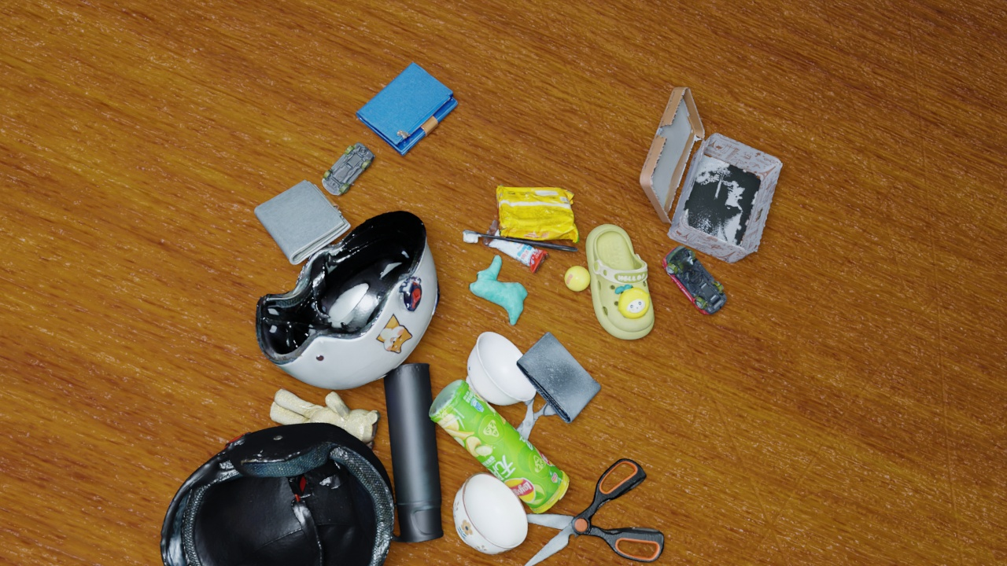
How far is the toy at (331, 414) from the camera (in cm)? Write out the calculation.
Edge pixels: (273, 399), (377, 426)
Real span ≈ 15.1 cm
Span in pixels = √((377 - 273)² + (426 - 399)²) = 107 px
Focal length ≈ 720 px
Distance from the camera = focal length · real span / span in pixels = 720 · 15.1 / 107 = 101.6 cm
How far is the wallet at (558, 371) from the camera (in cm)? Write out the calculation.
Edge pixels: (530, 347), (585, 406)
Real span ≈ 12.1 cm
Span in pixels = √((585 - 530)² + (406 - 347)²) = 81 px
Distance from the camera = focal length · real span / span in pixels = 720 · 12.1 / 81 = 107.6 cm
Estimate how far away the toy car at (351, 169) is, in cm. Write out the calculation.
Edge pixels: (367, 147), (327, 192)
Real span ≈ 9.2 cm
Span in pixels = √((367 - 327)² + (192 - 147)²) = 60 px
Distance from the camera = focal length · real span / span in pixels = 720 · 9.2 / 60 = 110.4 cm
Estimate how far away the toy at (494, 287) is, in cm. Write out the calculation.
Edge pixels: (477, 272), (523, 310)
Real span ≈ 9.1 cm
Span in pixels = √((523 - 477)² + (310 - 272)²) = 60 px
Distance from the camera = focal length · real span / span in pixels = 720 · 9.1 / 60 = 109.2 cm
